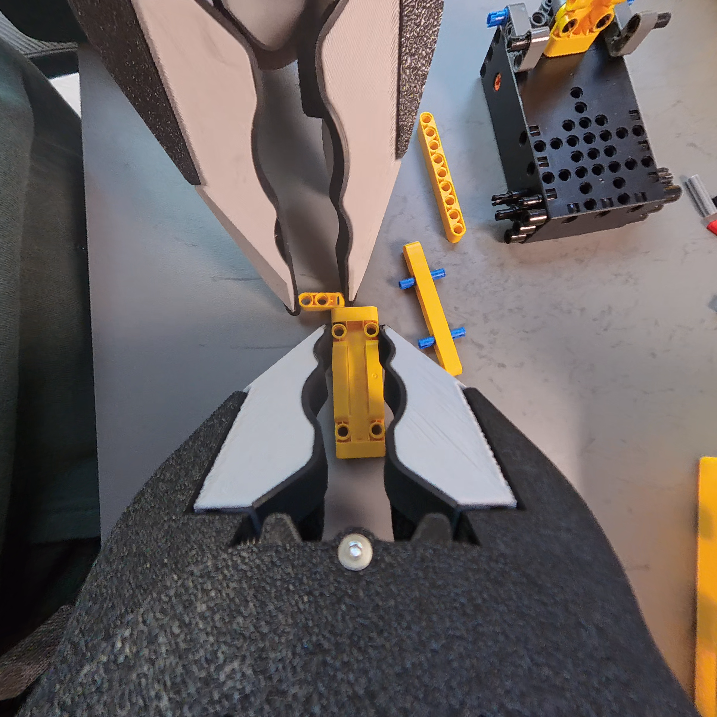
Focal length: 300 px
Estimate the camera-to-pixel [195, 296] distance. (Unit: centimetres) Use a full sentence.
The distance from the camera to pixel [195, 296] is 15.7 cm.

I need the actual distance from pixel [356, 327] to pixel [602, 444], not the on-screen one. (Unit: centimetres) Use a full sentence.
Taking depth into account, pixel [356, 327] and pixel [602, 444] are 13.6 cm apart.

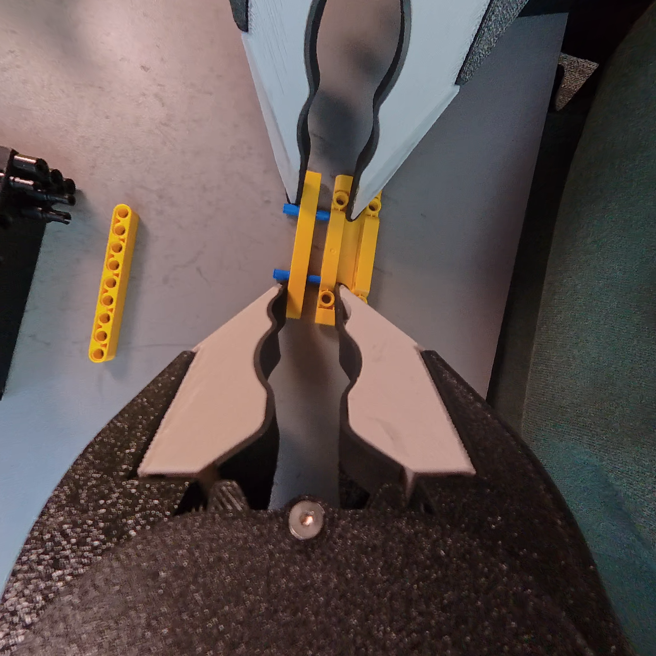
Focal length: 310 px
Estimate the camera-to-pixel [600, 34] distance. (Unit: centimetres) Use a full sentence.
The distance from the camera to pixel [600, 34] is 18.5 cm.

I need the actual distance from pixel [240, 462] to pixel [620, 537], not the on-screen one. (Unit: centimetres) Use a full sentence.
Taking depth into account, pixel [240, 462] and pixel [620, 537] are 13.9 cm apart.

